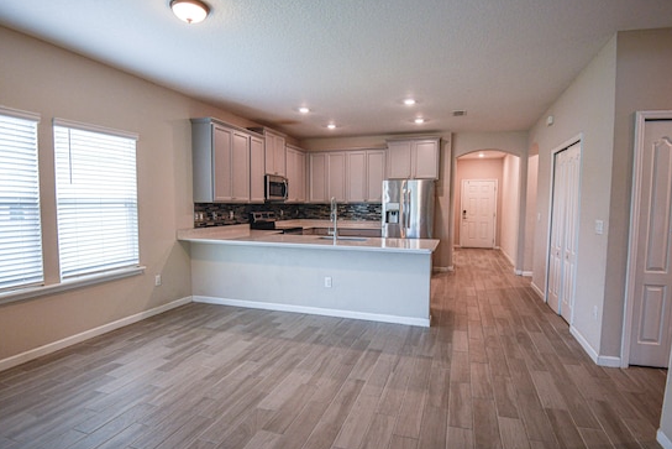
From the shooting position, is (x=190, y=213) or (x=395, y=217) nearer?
(x=190, y=213)

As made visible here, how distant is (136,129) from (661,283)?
5227 mm

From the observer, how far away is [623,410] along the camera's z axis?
7.50 ft

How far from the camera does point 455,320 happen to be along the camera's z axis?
4.07 metres

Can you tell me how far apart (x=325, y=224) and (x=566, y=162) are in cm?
443

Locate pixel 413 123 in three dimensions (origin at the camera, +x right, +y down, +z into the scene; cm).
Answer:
(134, -174, 616)

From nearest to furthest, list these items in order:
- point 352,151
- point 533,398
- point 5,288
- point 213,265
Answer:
point 533,398 → point 5,288 → point 213,265 → point 352,151

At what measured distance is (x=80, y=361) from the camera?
119 inches

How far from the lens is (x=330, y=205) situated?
7616mm

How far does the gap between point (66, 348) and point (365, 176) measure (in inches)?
211

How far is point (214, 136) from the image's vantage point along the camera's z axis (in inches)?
186

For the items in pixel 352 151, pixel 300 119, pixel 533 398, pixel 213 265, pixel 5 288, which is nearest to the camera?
pixel 533 398

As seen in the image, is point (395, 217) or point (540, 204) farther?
point (395, 217)

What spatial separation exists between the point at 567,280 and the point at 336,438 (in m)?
3.41

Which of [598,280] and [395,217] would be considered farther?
[395,217]

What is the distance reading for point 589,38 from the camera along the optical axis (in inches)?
116

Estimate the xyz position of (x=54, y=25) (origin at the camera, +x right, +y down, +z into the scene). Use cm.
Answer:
(-219, -155, 284)

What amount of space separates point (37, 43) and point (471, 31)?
361 centimetres

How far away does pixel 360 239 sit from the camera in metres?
4.53

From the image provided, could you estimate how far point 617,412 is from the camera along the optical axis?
2258 millimetres

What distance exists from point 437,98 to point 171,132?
3416 mm

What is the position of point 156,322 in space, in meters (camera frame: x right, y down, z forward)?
(-2.03, 1.11, 4.03)

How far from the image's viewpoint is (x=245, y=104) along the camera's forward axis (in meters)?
5.11
